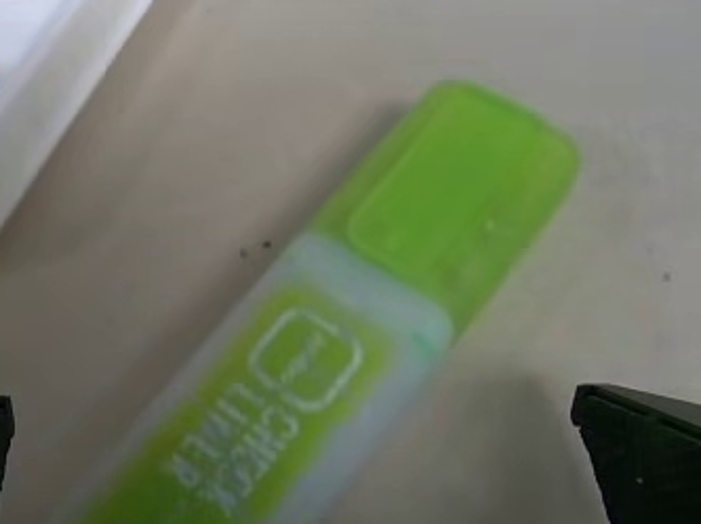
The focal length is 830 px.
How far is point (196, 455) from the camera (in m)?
0.098
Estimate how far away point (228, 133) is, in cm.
13.5
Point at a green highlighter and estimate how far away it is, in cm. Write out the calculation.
Location: (272, 445)
Edge pixels: (163, 402), (318, 521)
Span in pixels = sqrt((318 - 163)**2 + (521 - 402)**2) = 195 px
True span ~ 2.4 cm
Distance from the camera = focal length * true span / span in pixels = 830 * 2.4 / 195 = 10.2 cm
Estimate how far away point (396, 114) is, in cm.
13.4
